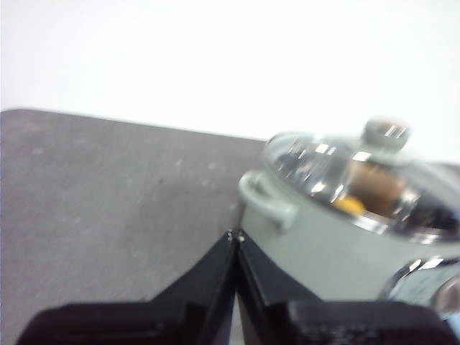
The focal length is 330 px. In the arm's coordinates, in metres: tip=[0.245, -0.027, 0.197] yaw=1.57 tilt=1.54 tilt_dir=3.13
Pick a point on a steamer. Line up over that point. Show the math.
Steamer: pixel (338, 248)
Going straight down, the gripper lands: below the image
Gap right in the image: about 0.106 m
Gap up in the image: about 0.123 m
Image right, in the arm's axes = (cos(yaw), sin(yaw)) = (cos(1.57), sin(1.57)) = (0.001, 1.000)
Image up, in the arm's axes = (-sin(yaw), cos(yaw)) = (-1.000, 0.001)
Move = gap right * image right + gap up * image up = 0.106 * (0.001, 1.000) + 0.123 * (-1.000, 0.001) = (-0.123, 0.106) m
New position = tip + move = (0.245, -0.027) + (-0.123, 0.106) = (0.122, 0.079) m
Length of the move = sqrt((-0.123)^2 + 0.106^2) = 0.162 m
Already lined up (within 0.02 m)? 0.162 >= 0.02, so no
